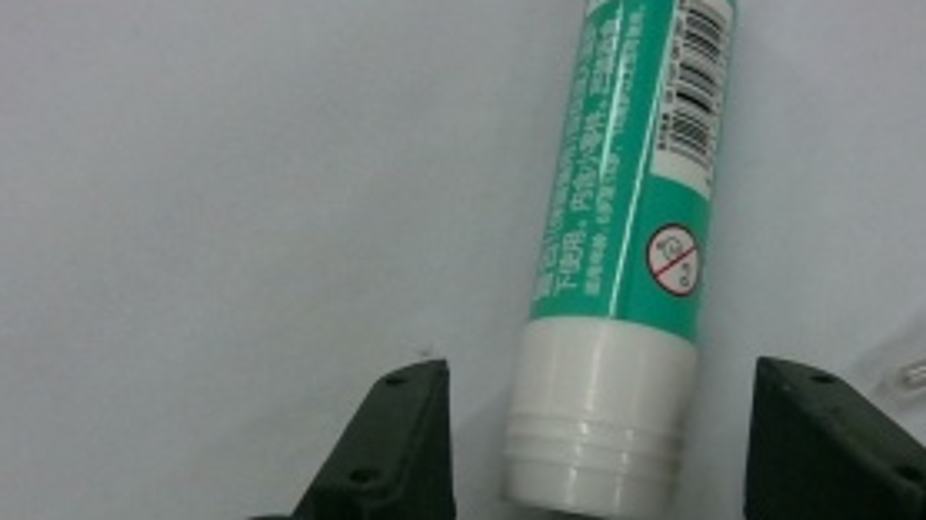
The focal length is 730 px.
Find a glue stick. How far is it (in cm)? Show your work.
Pixel: (604, 378)
Edge pixels: (546, 219), (704, 247)
Size in the image = √((704 − 546)² + (247 − 219)²) = 160 px
Real size ≈ 2.3 cm
Distance = focal length × real size / size in the image = 730 × 2.3 / 160 = 10.5 cm
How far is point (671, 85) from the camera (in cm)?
10.4
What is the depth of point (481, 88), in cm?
13.3
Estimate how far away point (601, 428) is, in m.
0.095
